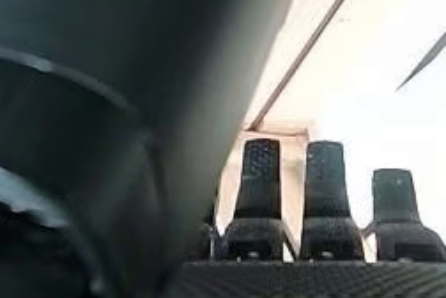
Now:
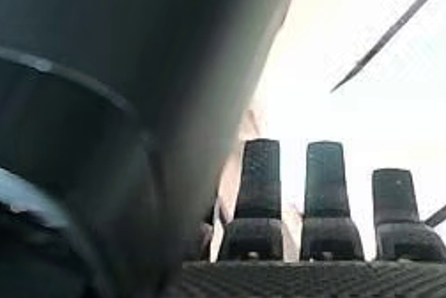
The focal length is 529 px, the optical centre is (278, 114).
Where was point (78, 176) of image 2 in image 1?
on the gripper
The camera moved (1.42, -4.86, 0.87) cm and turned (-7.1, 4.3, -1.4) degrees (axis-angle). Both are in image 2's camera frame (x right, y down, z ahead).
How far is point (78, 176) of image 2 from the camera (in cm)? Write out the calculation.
Same point in image 1: it moves with the camera, so can't triangulate
Depth ≈ 5.0 cm
